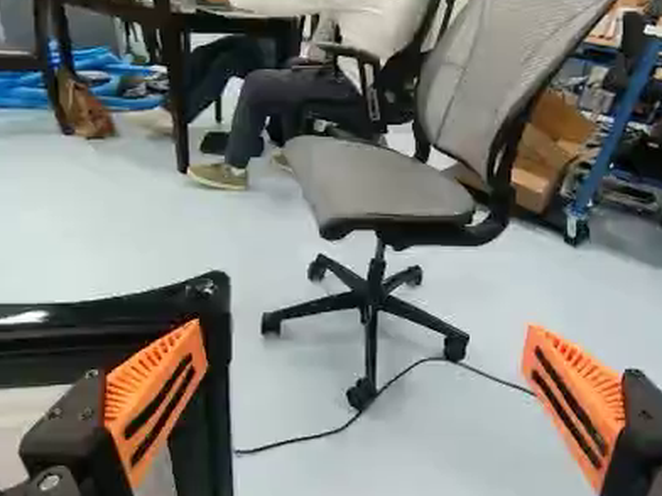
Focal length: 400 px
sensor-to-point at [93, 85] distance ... 9.6 feet
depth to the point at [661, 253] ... 6.7 feet
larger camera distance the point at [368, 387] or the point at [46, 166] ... The point at [46, 166]
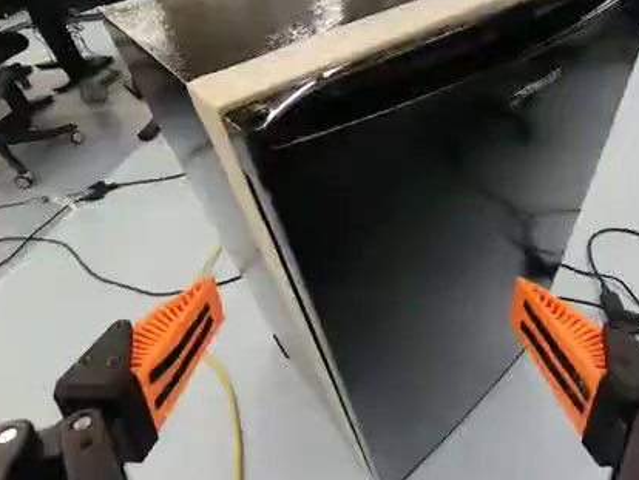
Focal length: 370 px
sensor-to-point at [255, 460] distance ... 2.7 feet
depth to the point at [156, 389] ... 0.5 feet
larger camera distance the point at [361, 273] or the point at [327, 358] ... The point at [327, 358]
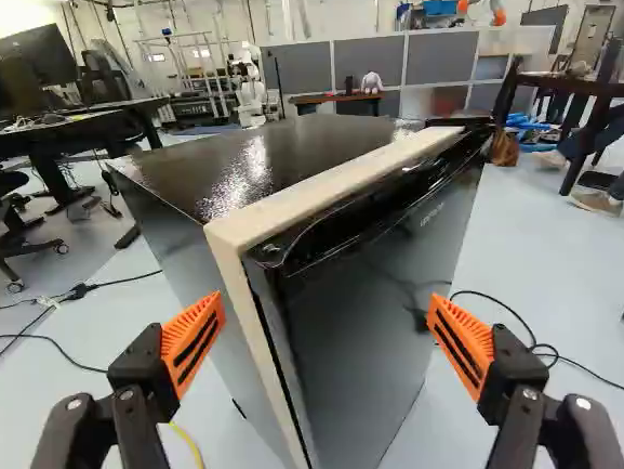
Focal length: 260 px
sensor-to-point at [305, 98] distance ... 9.9 feet
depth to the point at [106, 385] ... 3.1 feet
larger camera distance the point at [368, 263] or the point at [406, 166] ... The point at [406, 166]
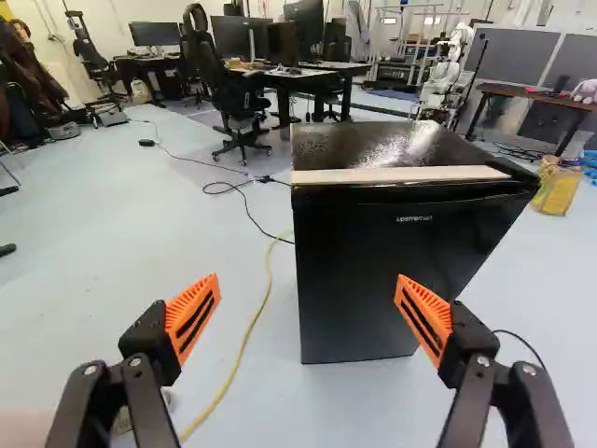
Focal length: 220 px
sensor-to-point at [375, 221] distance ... 1.4 feet
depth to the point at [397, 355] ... 3.0 feet
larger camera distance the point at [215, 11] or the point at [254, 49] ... The point at [215, 11]
